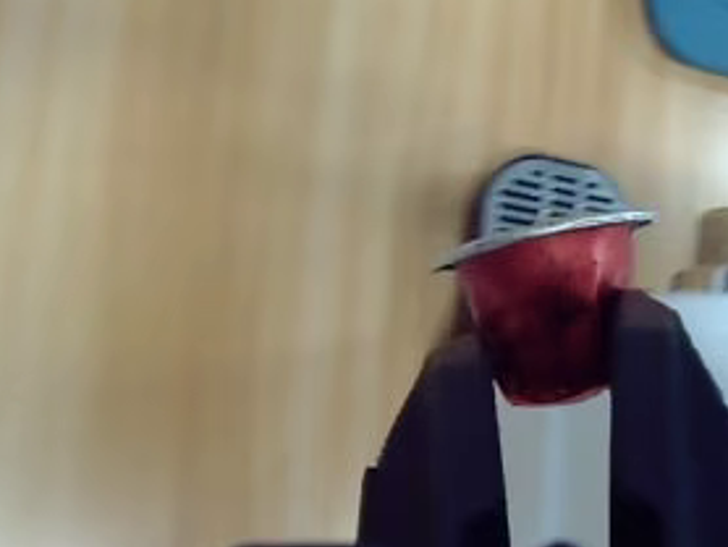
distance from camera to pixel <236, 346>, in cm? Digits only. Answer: 34.6
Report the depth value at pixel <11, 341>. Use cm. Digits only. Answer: 32.4
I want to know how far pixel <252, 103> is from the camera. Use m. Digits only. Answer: 0.355
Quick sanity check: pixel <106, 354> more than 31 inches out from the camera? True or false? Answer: false
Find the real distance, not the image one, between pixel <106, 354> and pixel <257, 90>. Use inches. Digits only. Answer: 4.9
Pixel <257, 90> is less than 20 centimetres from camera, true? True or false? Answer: false
